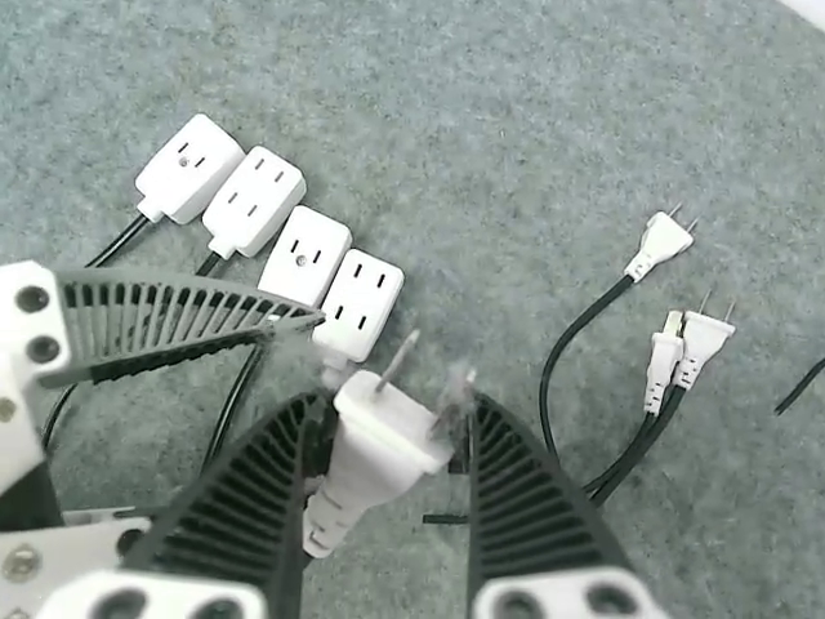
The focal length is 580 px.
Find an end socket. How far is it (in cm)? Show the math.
Position in the image: (361, 303)
Opposite edges: (336, 353), (378, 260)
Apparent span = √((378 - 336)² + (353 - 260)²) = 102 px
Actual span ≈ 4.7 cm
Distance from the camera = focal length × actual span / apparent span = 580 × 4.7 / 102 = 26.7 cm
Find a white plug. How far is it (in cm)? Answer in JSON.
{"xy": [384, 445], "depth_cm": 11.6}
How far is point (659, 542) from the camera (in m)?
0.270
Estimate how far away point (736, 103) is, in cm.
33.5
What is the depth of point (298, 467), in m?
0.100
